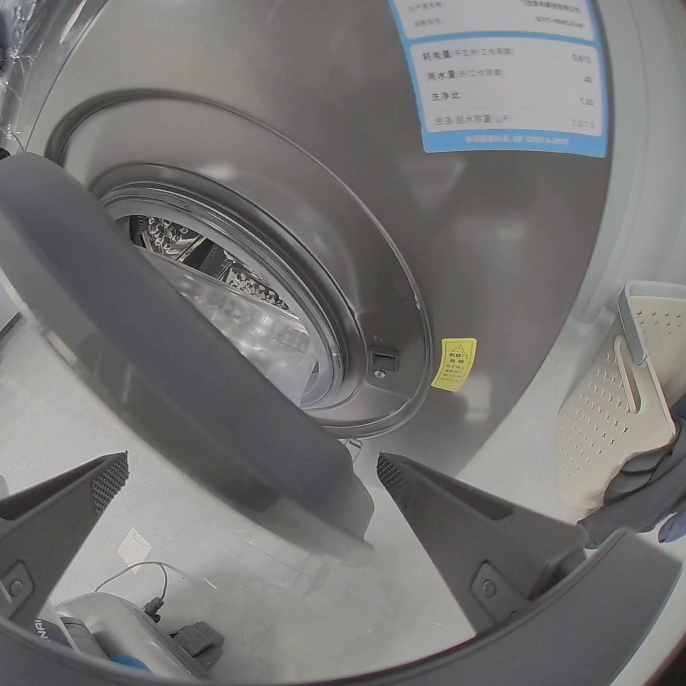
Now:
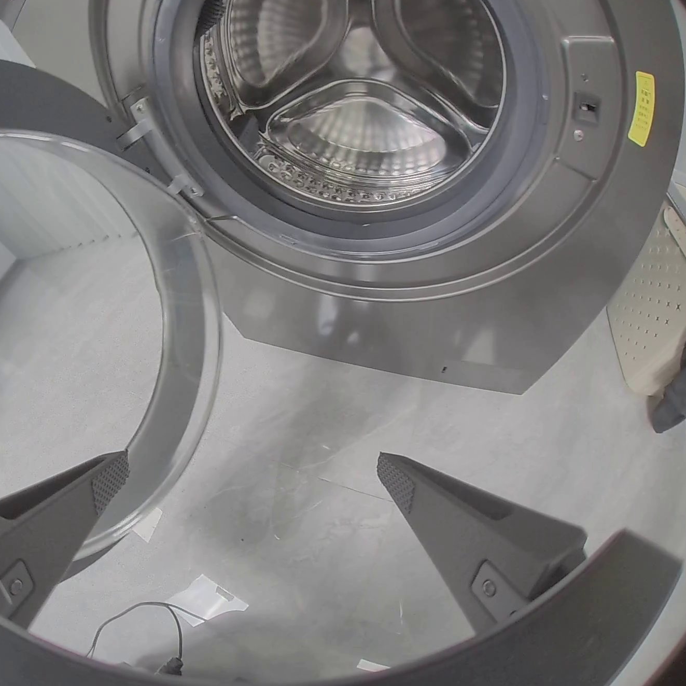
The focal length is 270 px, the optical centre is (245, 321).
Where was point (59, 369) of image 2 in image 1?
[64, 411]
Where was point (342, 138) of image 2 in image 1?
hidden
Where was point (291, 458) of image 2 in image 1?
[226, 522]
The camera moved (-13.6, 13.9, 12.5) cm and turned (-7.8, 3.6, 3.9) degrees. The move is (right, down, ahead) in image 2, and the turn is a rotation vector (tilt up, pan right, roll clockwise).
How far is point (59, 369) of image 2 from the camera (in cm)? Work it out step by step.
In image 1: (64, 411)
Lens distortion: too large to triangulate
Estimated depth ≈ 100.8 cm
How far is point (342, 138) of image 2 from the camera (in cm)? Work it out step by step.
In image 1: hidden, so can't triangulate
Estimated depth ≈ 41.3 cm
